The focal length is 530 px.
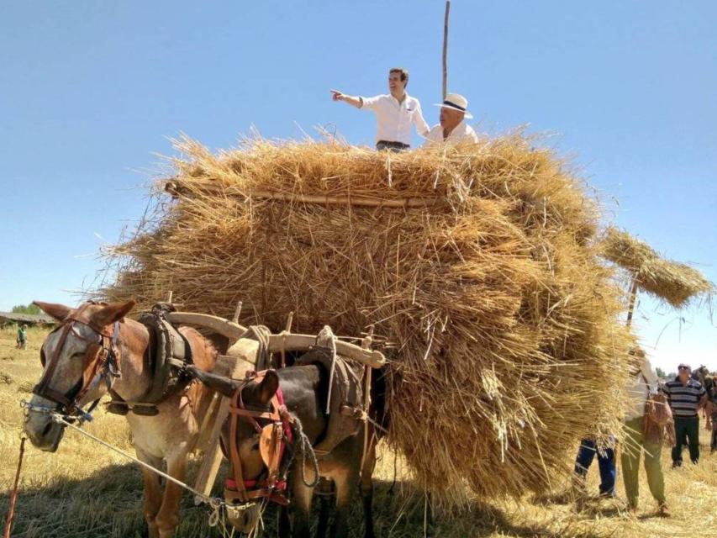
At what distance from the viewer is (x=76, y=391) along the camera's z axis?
2.75m

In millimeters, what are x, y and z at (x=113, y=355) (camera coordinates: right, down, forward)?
(-1353, 476, 2925)

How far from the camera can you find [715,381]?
13.0 metres

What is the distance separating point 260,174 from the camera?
14.3ft

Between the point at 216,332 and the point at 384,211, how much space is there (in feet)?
5.19

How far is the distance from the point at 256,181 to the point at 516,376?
250cm

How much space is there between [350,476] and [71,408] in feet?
5.71

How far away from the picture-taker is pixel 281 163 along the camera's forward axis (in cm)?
434

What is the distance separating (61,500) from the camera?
475 cm

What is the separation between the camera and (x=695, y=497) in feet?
21.2

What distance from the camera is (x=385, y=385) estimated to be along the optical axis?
12.7 feet

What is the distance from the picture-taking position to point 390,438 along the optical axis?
390 cm

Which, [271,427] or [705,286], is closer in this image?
[271,427]

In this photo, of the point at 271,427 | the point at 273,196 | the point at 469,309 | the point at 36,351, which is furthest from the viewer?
the point at 36,351

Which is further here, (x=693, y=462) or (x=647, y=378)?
(x=693, y=462)

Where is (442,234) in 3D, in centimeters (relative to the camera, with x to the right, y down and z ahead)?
(61, -25, 382)

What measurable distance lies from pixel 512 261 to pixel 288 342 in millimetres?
1682

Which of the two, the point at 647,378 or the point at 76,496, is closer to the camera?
the point at 76,496

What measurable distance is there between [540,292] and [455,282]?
64 cm

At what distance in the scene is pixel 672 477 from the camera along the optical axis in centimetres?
749

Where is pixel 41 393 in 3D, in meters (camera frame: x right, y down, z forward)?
(-1.59, 0.63, 2.66)

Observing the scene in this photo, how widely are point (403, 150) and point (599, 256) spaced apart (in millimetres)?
2061

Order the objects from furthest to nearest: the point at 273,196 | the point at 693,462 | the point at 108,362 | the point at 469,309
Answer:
1. the point at 693,462
2. the point at 273,196
3. the point at 469,309
4. the point at 108,362
